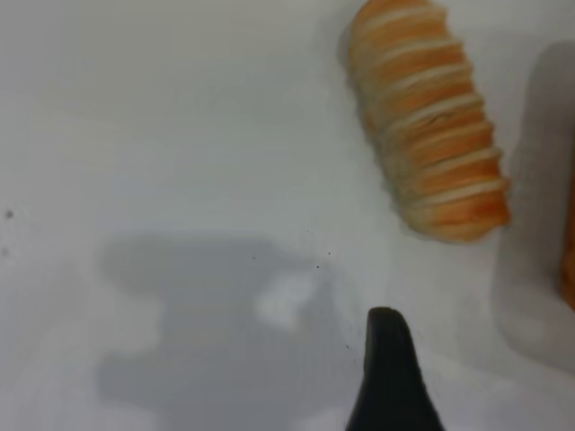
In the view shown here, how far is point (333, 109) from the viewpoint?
327 millimetres

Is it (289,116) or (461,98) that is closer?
(461,98)

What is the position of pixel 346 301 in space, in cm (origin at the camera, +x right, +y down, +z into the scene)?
(3.0, 4.5, 31.4)

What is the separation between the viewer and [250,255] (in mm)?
308

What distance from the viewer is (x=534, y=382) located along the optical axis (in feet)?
1.070

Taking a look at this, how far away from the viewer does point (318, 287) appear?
1.025 ft

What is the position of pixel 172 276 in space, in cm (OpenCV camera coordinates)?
(-6.6, 2.9, 30.0)

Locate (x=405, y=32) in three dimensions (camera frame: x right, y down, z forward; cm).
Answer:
(6.1, -10.3, 30.0)

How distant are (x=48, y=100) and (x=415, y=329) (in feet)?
0.791

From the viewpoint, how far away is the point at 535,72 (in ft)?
1.153

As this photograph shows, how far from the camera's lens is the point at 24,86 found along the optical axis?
0.301m

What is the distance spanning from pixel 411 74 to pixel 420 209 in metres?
0.073

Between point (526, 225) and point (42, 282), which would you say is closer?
point (42, 282)

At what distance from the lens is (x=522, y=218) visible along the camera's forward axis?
13.30 inches

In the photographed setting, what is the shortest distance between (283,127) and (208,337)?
0.127m

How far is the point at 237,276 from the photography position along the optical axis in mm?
306

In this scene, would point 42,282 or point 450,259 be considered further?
point 450,259

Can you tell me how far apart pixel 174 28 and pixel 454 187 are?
0.181 meters

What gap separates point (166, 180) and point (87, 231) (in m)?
0.050

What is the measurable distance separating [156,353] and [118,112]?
0.438 ft

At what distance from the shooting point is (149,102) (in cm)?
31.0
